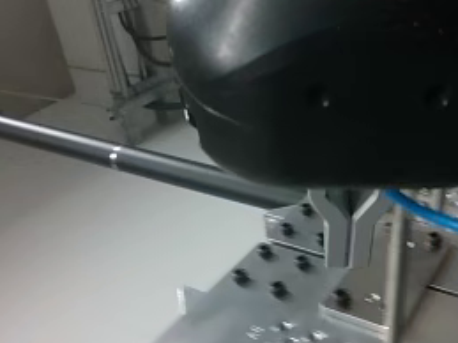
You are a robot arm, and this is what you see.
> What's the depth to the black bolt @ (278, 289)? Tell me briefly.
33.7 cm from the camera.
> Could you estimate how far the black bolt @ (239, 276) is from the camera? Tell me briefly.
The black bolt @ (239, 276) sits about 34.9 cm away.
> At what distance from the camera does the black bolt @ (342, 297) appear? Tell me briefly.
32.0 cm.
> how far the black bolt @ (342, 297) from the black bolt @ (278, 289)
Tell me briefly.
Roughly 4.2 cm.
